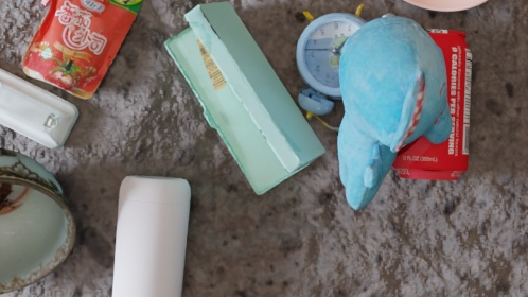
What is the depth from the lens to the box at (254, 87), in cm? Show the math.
Edges: (186, 12), (293, 174)
Real size parallel to the image plane ≈ 19.3 cm
Apparent size = sqrt((293 - 186)^2 + (174 - 12)^2) = 194 px
Focal length ≈ 970 px
Depth = focal length * real size / apparent size = 970 * 19.3 / 194 = 96.5 cm
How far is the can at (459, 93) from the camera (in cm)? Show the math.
Edges: (441, 29), (429, 180)
Real size parallel to the image plane ≈ 14.7 cm
Apparent size = sqrt((441 - 429)^2 + (180 - 29)^2) = 151 px
Depth = focal length * real size / apparent size = 970 * 14.7 / 151 = 94.4 cm
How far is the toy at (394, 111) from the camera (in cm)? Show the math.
Edges: (365, 22), (365, 206)
Real size parallel to the image plane ≈ 16.4 cm
Apparent size = 206 - 22 = 184 px
Depth = focal length * real size / apparent size = 970 * 16.4 / 184 = 86.5 cm
